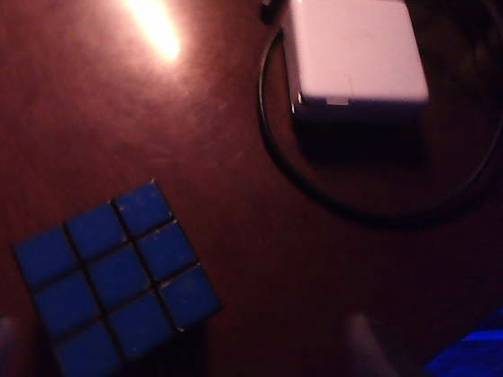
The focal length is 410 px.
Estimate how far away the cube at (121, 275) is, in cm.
13.9
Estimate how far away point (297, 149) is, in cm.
24.8
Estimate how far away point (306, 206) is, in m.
0.23
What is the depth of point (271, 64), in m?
0.27
